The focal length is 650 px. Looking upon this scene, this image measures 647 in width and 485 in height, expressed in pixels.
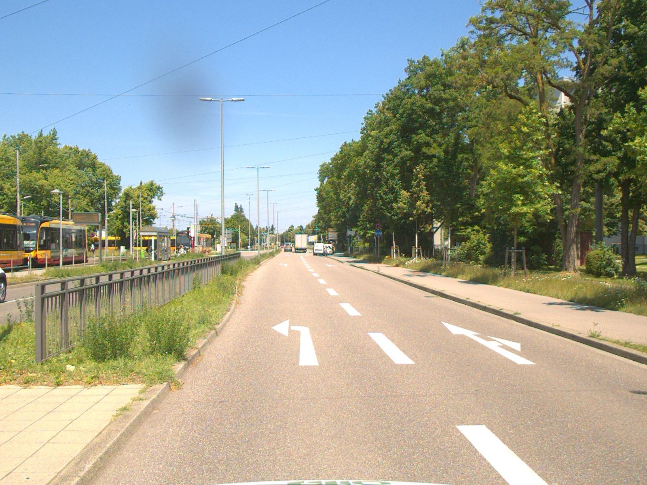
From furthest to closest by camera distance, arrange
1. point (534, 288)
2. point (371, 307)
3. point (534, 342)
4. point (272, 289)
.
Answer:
point (272, 289), point (534, 288), point (371, 307), point (534, 342)

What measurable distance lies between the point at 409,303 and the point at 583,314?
16.7 feet

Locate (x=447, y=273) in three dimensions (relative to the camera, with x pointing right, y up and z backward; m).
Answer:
(5.83, -1.36, -30.83)

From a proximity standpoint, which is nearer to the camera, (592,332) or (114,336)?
(114,336)

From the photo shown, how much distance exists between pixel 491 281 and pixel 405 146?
2910 centimetres

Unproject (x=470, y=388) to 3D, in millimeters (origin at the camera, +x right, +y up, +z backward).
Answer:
(1606, -1521, -7200)

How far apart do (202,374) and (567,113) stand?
97.0ft

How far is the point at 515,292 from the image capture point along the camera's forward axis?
1987 cm

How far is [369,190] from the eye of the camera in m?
76.0

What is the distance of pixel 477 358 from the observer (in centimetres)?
912

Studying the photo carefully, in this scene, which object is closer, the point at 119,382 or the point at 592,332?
the point at 119,382

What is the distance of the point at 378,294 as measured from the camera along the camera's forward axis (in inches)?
828

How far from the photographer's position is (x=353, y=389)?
23.0 feet

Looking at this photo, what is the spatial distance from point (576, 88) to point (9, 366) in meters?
26.1

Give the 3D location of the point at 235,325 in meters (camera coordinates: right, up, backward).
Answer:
(-1.69, -1.51, -12.47)

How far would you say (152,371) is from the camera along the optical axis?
7.13 m

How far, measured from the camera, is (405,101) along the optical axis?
52066mm

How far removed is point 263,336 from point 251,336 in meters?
0.20

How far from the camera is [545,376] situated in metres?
7.90

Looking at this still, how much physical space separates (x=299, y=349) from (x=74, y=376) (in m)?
3.59

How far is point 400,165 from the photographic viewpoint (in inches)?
2064

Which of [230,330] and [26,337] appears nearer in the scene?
[26,337]

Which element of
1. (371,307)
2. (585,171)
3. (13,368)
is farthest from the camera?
(585,171)
